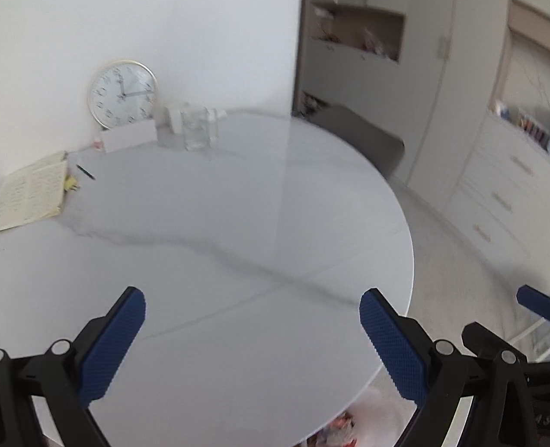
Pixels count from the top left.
Question: What's the z-distance of the spot at pixel (x=139, y=284) from the camera? (Unit: centimetres) Format: JSON
Answer: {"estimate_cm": 42.8}

Question: Guess how far the spot at pixel (x=145, y=62) is from the lens. (Unit: centimetres) Format: JSON
Answer: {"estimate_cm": 70.9}

Question: Which is the far one, the spot at pixel (x=149, y=69) or the spot at pixel (x=380, y=377)? Format: JSON
Answer: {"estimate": "spot at pixel (x=380, y=377)"}

Question: Tell me the distance between the camera and the spot at pixel (x=273, y=188). (Unit: centimetres) Format: JSON
Answer: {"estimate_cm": 66.9}

Question: What depth would a depth sensor at the camera report for the spot at pixel (x=86, y=380)? (Unit: centimetres) Format: JSON
Answer: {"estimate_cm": 5.6}

